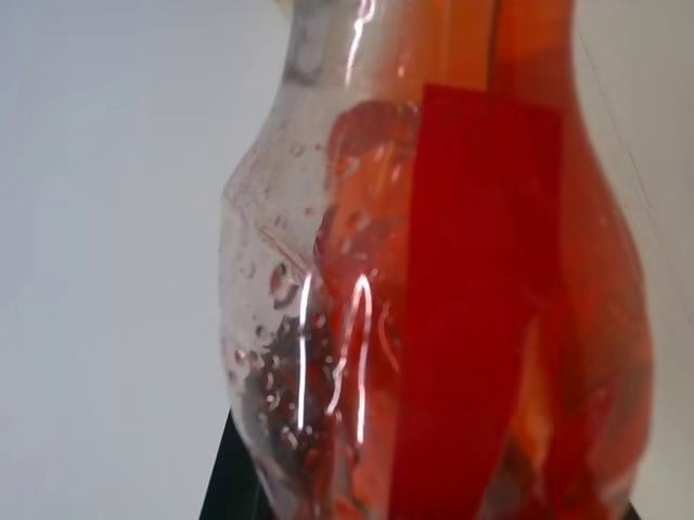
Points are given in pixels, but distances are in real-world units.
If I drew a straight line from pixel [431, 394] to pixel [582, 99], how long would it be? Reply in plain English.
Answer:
The distance separating pixel [431, 394] and pixel [582, 99] is roughly 20.8 centimetres.
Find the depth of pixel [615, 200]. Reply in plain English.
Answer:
The depth of pixel [615, 200] is 21.4 centimetres.
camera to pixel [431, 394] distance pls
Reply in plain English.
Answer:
The camera sees pixel [431, 394] at a depth of 10.9 centimetres.
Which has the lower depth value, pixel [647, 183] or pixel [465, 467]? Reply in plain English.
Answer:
Pixel [647, 183] and pixel [465, 467] differ in depth, and the closer of them is pixel [465, 467].
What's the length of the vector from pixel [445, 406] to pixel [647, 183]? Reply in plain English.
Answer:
The direct distance between pixel [445, 406] and pixel [647, 183] works out to 22.9 centimetres.
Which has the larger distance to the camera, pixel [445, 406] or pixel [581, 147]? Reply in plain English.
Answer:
Comparing pixel [581, 147] and pixel [445, 406], the more distant object is pixel [581, 147].
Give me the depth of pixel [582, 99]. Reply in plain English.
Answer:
The depth of pixel [582, 99] is 23.6 centimetres.
